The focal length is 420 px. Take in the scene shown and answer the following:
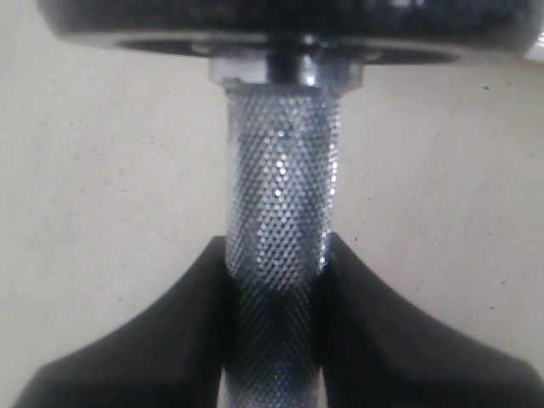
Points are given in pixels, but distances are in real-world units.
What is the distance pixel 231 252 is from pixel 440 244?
0.411 feet

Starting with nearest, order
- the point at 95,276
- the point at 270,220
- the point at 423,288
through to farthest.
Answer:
the point at 270,220 → the point at 423,288 → the point at 95,276

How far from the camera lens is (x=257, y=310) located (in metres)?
0.097

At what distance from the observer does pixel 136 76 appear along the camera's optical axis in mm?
265

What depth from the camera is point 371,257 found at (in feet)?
0.643

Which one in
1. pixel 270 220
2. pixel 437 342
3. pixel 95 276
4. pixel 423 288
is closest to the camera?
pixel 437 342

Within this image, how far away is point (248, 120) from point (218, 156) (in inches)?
5.72

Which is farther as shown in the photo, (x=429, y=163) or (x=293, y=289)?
(x=429, y=163)

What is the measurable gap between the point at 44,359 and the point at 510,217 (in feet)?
0.787

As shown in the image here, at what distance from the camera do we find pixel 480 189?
0.193 m

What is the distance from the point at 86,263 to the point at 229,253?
0.163 metres

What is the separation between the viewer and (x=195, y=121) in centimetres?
24.3

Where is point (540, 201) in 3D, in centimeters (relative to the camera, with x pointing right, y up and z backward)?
(11.9, -0.7, -18.6)

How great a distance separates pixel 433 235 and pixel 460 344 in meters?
0.131

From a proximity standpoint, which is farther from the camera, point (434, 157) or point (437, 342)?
point (434, 157)

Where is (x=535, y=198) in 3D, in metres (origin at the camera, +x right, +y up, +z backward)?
(0.117, -0.006, -0.187)

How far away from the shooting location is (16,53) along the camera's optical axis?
299 mm

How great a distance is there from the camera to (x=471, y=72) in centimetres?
20.9

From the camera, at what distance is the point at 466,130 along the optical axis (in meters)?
0.203

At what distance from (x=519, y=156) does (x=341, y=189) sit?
0.268ft

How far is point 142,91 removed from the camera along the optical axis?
26.0 cm

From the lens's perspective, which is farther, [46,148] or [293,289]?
[46,148]

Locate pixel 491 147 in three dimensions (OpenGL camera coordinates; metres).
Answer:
(0.103, 0.018, -0.197)
